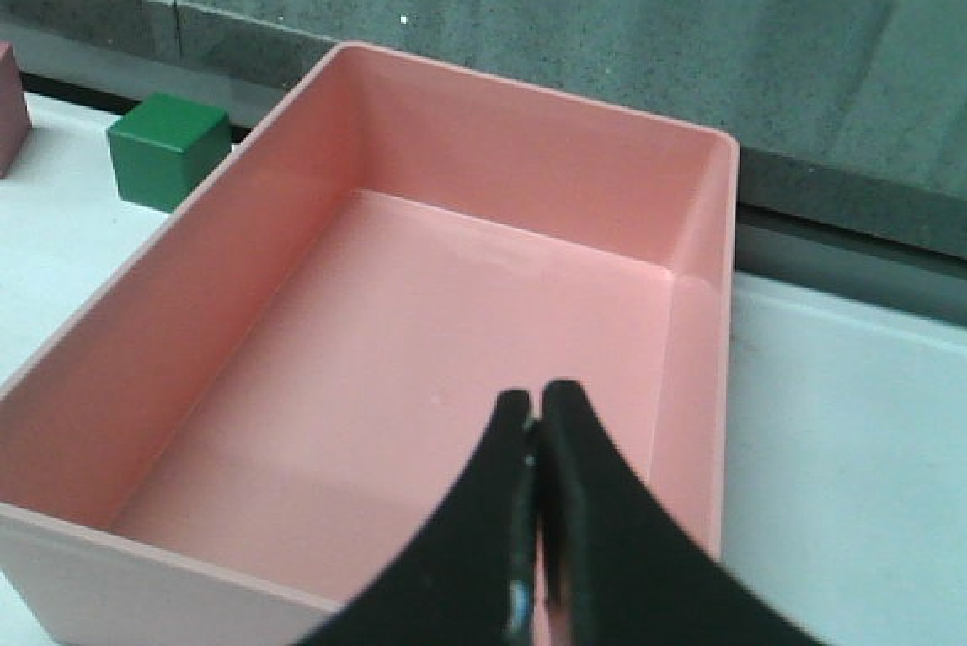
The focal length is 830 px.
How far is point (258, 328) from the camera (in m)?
0.436
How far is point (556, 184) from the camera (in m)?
0.512
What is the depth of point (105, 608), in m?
0.270
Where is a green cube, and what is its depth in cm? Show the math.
Pixel: (170, 140)
Edges: (118, 191), (205, 104)
Span in pixels = sqrt((205 - 118)^2 + (191 - 104)^2) = 123 px
True span: about 7.3 cm
Depth = focal length * true span / span in pixels = 830 * 7.3 / 123 = 49.3 cm
